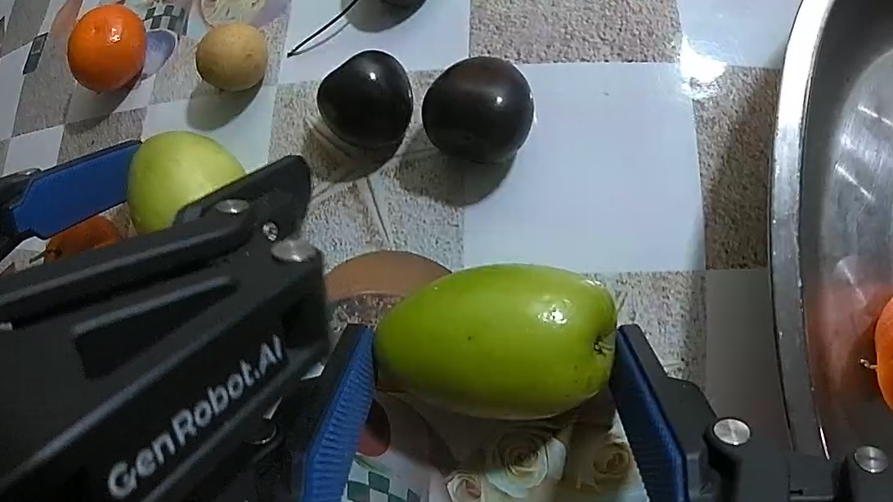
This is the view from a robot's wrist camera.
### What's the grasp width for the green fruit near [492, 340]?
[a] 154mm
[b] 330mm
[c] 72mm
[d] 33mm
d

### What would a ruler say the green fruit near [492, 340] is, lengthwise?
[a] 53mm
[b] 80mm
a

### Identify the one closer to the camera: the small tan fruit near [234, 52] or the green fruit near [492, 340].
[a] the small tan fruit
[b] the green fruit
b

